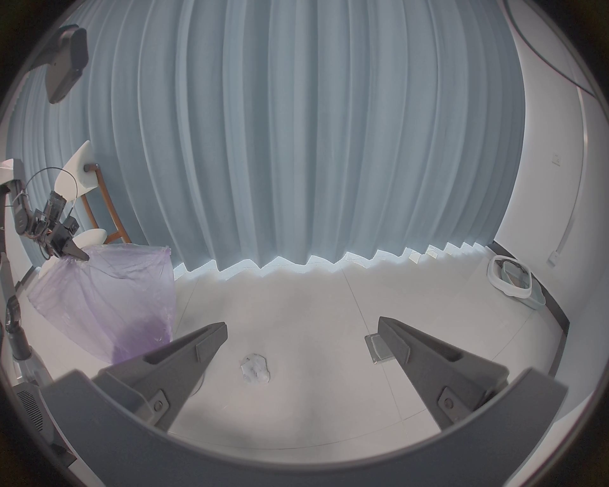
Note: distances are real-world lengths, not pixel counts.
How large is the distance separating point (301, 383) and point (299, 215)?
24.39 inches

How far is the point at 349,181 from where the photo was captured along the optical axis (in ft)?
2.093

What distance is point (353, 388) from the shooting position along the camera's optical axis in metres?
0.394

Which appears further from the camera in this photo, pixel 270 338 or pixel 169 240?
pixel 169 240

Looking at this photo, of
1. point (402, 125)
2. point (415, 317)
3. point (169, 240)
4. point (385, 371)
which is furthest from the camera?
point (169, 240)

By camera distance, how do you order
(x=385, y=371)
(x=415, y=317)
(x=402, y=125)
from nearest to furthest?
(x=385, y=371) < (x=402, y=125) < (x=415, y=317)

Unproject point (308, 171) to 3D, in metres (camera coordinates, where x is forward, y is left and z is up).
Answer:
(0.599, -0.012, 0.281)

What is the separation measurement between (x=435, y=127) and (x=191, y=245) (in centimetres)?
128.8

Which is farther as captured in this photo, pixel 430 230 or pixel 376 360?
pixel 430 230

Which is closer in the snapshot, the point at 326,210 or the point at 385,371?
the point at 385,371

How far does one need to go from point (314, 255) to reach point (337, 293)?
237 millimetres

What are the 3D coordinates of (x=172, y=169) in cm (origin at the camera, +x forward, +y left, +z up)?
(54.4, 56.2, 31.8)

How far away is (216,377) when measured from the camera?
412mm

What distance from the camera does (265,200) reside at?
69.4 centimetres

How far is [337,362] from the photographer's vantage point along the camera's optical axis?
472 millimetres

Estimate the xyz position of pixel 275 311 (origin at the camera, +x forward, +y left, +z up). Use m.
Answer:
(0.650, 0.122, -0.277)

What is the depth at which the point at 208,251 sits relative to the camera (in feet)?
2.745

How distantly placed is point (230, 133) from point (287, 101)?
24.8 cm

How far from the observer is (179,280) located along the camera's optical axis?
2.568 feet

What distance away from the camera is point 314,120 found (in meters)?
0.530

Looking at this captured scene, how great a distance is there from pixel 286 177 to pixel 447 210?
889 millimetres

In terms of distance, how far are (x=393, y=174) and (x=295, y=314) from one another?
71.7 cm

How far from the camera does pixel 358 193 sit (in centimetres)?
71.9
